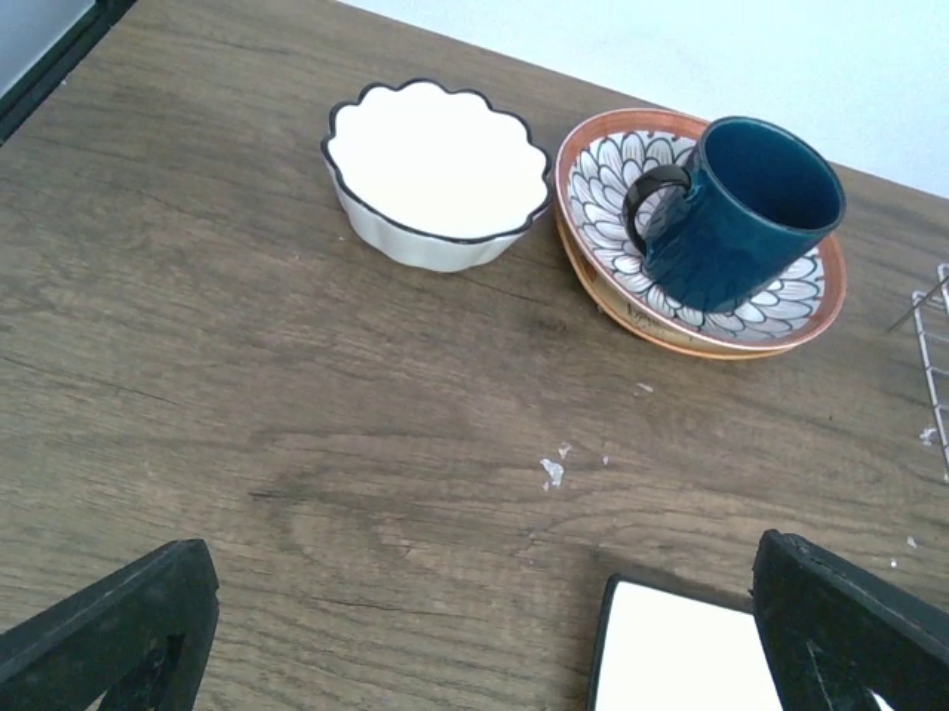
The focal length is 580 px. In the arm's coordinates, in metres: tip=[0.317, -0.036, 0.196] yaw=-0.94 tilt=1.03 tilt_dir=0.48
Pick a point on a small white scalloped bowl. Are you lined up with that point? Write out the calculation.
Small white scalloped bowl: at (439, 174)
Spot straight below the gripper: (382, 670)
Gap right in the image ~ 0.011 m
Gap up in the image ~ 0.294 m
Image right, in the arm's axes = (cos(yaw), sin(yaw)) = (cos(-0.94), sin(-0.94)) = (0.590, -0.808)
Image up, in the arm's axes = (-sin(yaw), cos(yaw)) = (0.808, 0.590)
Move = gap right * image right + gap up * image up = 0.011 * (0.590, -0.808) + 0.294 * (0.808, 0.590) = (0.244, 0.165) m
New position = tip + move = (0.317, -0.036) + (0.244, 0.165) = (0.561, 0.129) m
Distance to move = sqrt(0.244**2 + 0.165**2) = 0.295 m
Lined up (within 0.02 m)? 0.295 >= 0.02, so no
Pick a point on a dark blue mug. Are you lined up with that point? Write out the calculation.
Dark blue mug: at (713, 233)
Spot straight below the gripper: (382, 670)
Gap right in the image ~ 0.155 m
Gap up in the image ~ 0.207 m
Image right, in the arm's axes = (cos(yaw), sin(yaw)) = (cos(-0.94), sin(-0.94)) = (0.590, -0.808)
Image up, in the arm's axes = (-sin(yaw), cos(yaw)) = (0.808, 0.590)
Move = gap right * image right + gap up * image up = 0.155 * (0.590, -0.808) + 0.207 * (0.808, 0.590) = (0.259, -0.003) m
New position = tip + move = (0.317, -0.036) + (0.259, -0.003) = (0.576, -0.039) m
Distance to move = sqrt(0.259**2 + (-0.003)**2) = 0.259 m
Lined up (within 0.02 m)? 0.259 >= 0.02, so no
